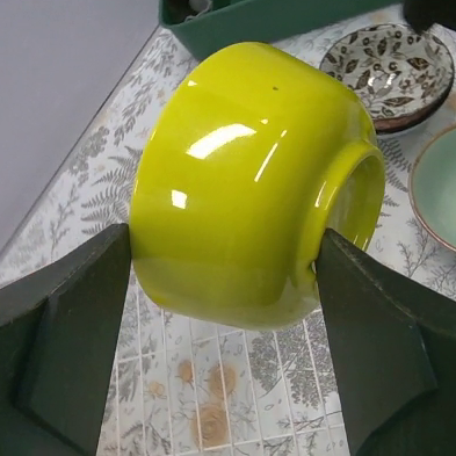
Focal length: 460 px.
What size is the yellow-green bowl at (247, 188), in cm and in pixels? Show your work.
True size ≈ 9.2 cm
Edges: (198, 318), (317, 69)
Size in pixels = sqrt((317 - 198)^2 + (318 - 69)^2) = 276 px
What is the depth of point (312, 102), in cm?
13.7
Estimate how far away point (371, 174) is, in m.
0.166
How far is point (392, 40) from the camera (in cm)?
44.3
